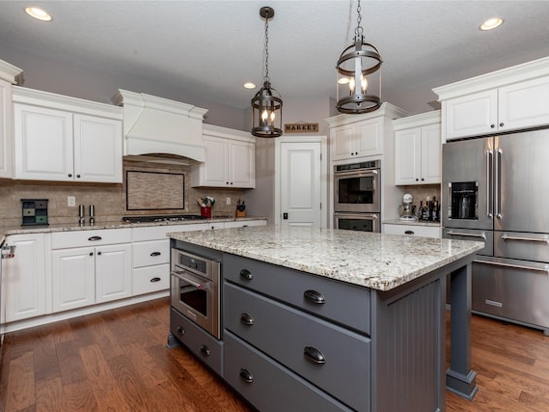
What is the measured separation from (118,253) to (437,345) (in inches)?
121

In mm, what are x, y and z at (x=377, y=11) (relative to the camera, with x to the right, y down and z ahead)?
(844, -1590, 2449)

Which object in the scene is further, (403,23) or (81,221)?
(81,221)

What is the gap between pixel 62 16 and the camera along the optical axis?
2633 millimetres

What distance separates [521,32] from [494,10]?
0.59m

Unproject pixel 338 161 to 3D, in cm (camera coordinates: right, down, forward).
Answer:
(90, -62, 423)

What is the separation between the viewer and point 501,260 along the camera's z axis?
272 cm

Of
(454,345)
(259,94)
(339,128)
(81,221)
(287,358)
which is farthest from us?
(339,128)

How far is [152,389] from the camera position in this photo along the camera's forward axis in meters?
1.89

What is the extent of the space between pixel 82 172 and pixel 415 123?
3816 millimetres

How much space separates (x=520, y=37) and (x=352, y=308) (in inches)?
130

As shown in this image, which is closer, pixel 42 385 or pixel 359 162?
pixel 42 385

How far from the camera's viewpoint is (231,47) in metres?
3.12

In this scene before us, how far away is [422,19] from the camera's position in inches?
100

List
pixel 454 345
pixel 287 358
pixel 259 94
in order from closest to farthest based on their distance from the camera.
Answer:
1. pixel 287 358
2. pixel 454 345
3. pixel 259 94

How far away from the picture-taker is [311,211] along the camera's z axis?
447 centimetres

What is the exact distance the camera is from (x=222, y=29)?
278cm

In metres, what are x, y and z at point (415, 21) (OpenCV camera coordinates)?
(1.22, -1.59, 2.58)

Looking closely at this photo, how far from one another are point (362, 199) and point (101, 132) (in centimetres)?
316

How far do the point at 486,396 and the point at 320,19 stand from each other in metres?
2.97

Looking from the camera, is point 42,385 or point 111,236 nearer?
point 42,385

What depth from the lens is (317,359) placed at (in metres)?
1.24

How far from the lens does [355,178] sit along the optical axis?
399 cm
